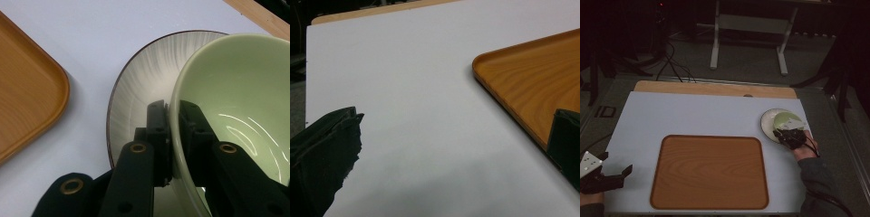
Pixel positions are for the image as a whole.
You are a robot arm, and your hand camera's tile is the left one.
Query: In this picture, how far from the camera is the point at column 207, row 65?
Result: roughly 125 mm
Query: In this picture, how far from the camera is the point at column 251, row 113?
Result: roughly 163 mm
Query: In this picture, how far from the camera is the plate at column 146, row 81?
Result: roughly 148 mm
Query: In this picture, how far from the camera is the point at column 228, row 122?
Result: roughly 165 mm
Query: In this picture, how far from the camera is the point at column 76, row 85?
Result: roughly 156 mm
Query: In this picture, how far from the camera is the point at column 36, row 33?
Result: roughly 171 mm
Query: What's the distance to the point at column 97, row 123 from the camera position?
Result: roughly 145 mm
